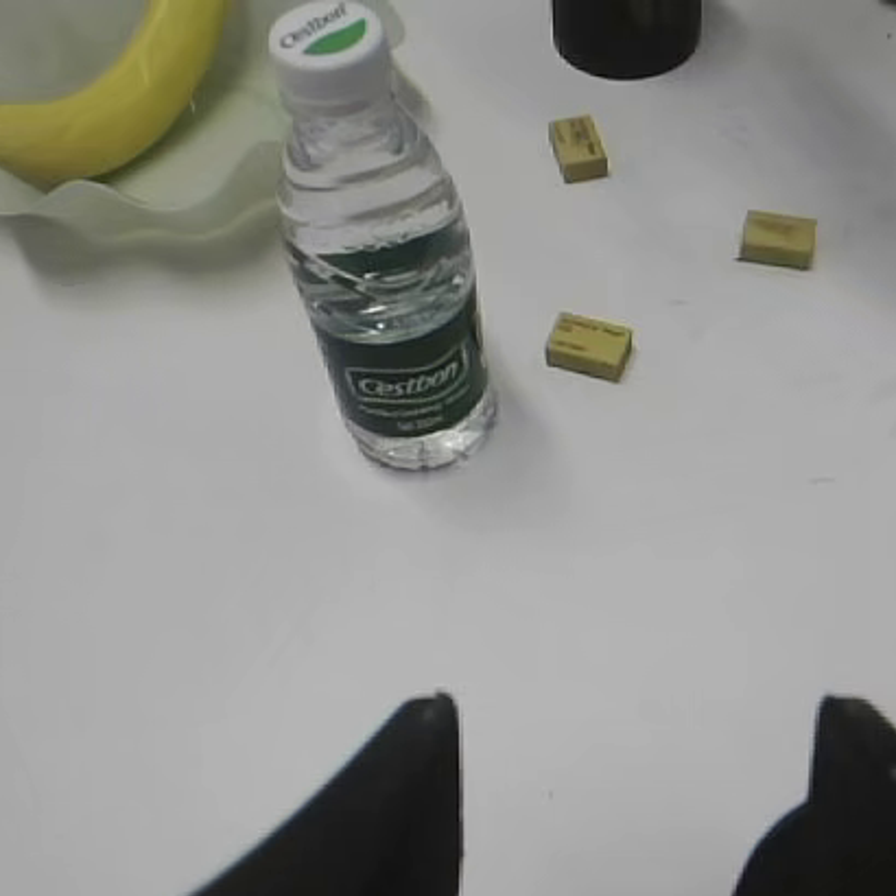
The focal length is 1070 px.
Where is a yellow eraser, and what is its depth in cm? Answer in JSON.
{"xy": [591, 348], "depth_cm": 43.6}
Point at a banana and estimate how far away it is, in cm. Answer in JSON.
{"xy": [95, 130], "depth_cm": 48.6}
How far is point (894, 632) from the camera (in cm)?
37.6
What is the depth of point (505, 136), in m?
0.527
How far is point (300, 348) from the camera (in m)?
0.450
